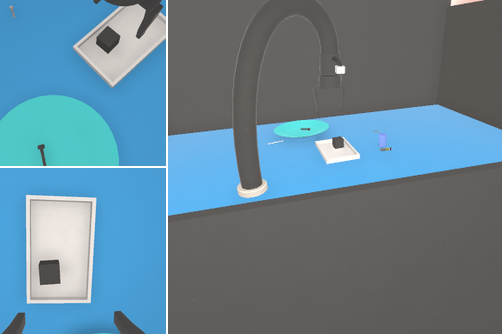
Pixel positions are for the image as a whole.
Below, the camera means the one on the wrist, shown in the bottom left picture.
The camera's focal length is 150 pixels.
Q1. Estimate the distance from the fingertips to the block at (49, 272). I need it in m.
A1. 0.12

